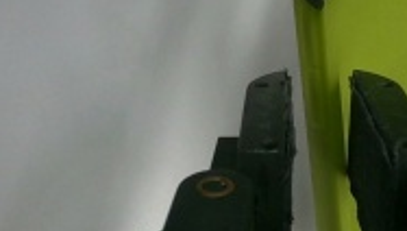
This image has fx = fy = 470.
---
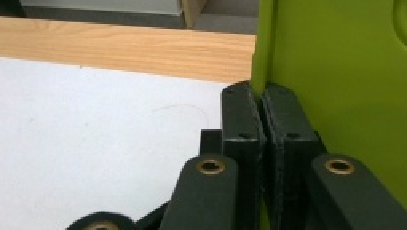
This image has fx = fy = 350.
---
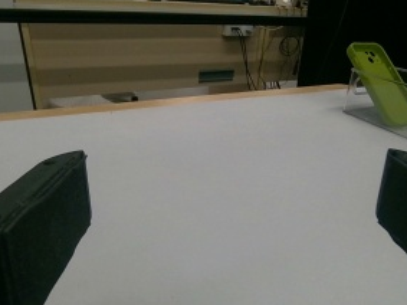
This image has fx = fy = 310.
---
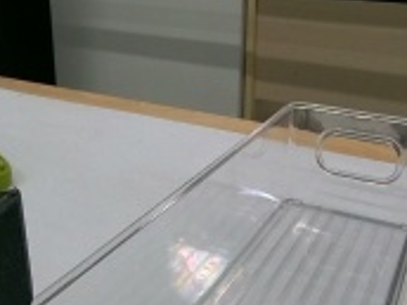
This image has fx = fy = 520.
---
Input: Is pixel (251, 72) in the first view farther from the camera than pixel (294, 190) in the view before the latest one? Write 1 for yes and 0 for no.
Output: 0
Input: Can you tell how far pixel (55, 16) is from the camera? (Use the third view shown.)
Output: about 98.6 centimetres
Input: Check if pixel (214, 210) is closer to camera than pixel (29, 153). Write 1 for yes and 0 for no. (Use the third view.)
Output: 1
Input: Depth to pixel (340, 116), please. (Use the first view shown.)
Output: about 9.0 centimetres
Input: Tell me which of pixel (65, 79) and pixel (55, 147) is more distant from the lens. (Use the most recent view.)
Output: pixel (65, 79)
